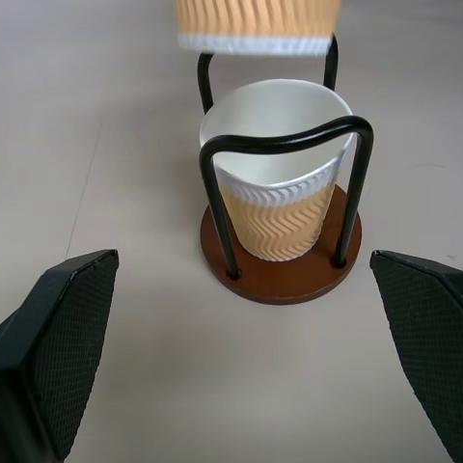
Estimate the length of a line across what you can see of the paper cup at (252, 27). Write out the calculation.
Actual size ≈ 5.0 cm
Edge pixels: (178, 27), (335, 27)
Size in pixels = 335 - 178 = 157 px
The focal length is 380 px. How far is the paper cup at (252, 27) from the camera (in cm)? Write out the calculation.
Distance = focal length * actual size / size in pixels = 380 * 5.0 / 157 = 12.1 cm
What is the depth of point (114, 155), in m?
0.325
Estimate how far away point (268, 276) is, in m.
0.232
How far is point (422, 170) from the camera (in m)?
0.262
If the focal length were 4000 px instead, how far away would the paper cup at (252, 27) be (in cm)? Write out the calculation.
Distance = focal length * actual size / size in pixels = 4000 * 5.0 / 157 = 127.4 cm
